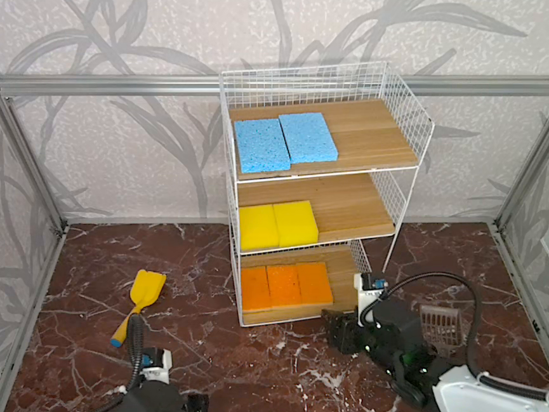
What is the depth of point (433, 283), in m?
1.113
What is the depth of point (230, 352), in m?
0.999
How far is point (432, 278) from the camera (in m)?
1.131
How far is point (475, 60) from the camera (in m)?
0.956
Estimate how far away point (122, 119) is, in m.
1.046
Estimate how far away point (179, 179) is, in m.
1.180
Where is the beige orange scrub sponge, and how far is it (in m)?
(262, 286), 1.068 m
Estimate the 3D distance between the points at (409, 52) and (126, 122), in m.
0.622
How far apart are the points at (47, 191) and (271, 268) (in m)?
0.601
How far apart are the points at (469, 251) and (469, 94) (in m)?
0.385
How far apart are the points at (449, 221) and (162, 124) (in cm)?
78.3
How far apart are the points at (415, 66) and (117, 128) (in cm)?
66.3
